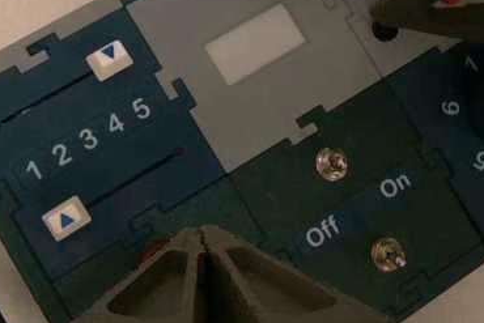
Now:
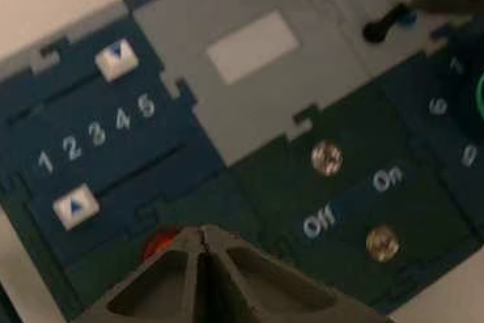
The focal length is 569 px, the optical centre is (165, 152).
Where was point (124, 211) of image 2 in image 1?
[117, 221]
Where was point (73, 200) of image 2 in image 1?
[64, 212]
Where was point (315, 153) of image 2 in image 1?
[320, 158]
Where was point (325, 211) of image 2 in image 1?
[328, 221]
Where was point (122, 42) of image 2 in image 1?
[115, 39]
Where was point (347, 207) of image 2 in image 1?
[352, 216]
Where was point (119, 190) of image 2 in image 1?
[112, 199]
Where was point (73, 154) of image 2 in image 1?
[63, 161]
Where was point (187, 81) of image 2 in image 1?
[185, 82]
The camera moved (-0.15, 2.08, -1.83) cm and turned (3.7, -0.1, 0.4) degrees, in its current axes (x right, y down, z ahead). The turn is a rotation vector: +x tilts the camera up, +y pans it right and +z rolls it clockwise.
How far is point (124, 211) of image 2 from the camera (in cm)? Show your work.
Same point in image 1: (117, 221)
Lens distortion: small
Without the rotation = (117, 221) rotated by (-3.7, 0.1, -0.4) degrees = (118, 259)
Shift in y = 259 - 211 = 48 px
Pixels from centre = 259 - 152 = 107 px
Depth = (focal length × move down - pixels from centre × move ahead) / shift = (569 × 2.08 - 107 × (-1.83)) / 48 = (1183.52 - (-195.81)) / 48 = 1379.33 / 48 = 28.7 cm
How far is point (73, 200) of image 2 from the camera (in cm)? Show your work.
Same point in image 1: (64, 212)
Lens distortion: small
Without the rotation = (64, 212) rotated by (-3.7, 0.1, -0.4) degrees = (65, 250)
Shift in y = 250 - 200 = 50 px
Pixels from centre = 250 - 152 = 98 px
Depth = (focal length × move down - pixels from centre × move ahead) / shift = (569 × 2.08 - 98 × (-1.83)) / 50 = (1183.52 - (-179.34)) / 50 = 1362.86 / 50 = 27.3 cm
